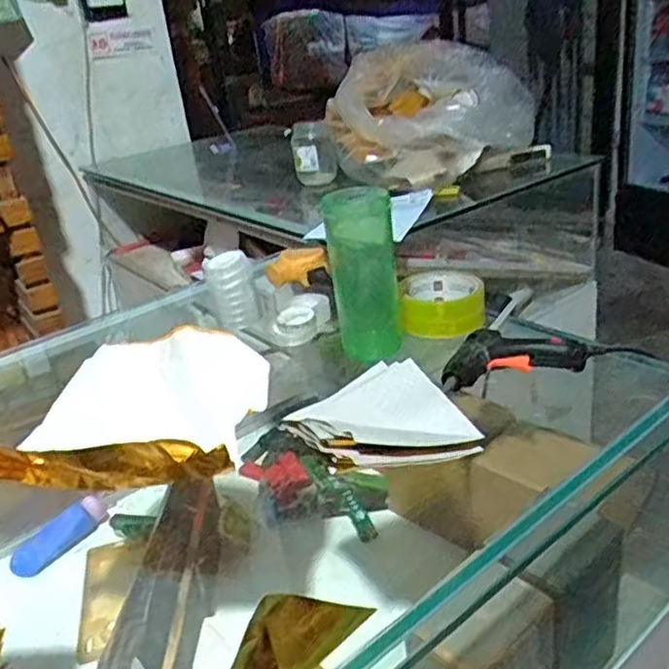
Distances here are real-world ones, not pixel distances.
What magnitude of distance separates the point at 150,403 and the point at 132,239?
4.307 feet

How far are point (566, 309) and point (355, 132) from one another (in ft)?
1.73

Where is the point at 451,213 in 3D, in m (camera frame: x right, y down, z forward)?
(0.187, -0.193, 1.096)

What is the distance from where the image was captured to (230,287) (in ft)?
2.41

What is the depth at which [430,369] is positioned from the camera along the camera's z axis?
0.96 m

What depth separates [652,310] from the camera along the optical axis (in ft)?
8.01

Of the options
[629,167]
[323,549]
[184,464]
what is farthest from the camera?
[629,167]

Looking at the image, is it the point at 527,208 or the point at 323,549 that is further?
the point at 527,208

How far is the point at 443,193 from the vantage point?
109.6cm

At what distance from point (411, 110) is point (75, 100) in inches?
33.86

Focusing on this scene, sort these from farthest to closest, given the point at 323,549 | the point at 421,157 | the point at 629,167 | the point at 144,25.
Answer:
the point at 629,167 → the point at 144,25 → the point at 421,157 → the point at 323,549

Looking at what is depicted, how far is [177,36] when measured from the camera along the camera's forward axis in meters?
1.70

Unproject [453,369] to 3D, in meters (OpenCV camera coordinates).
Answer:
(0.100, 0.029, 0.575)

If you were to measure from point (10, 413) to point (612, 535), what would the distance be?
52.55 inches

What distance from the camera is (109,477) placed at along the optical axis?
0.49 m

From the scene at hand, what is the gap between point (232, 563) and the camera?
0.73 m

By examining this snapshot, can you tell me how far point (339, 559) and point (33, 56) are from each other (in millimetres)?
1390

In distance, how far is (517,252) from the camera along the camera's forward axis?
4.244 ft

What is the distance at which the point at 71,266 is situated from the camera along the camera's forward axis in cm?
181.3

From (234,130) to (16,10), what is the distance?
533 mm

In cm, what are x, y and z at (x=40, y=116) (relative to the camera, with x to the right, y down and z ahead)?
(-68.8, -51.1, 160.6)

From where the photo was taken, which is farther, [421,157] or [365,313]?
[421,157]
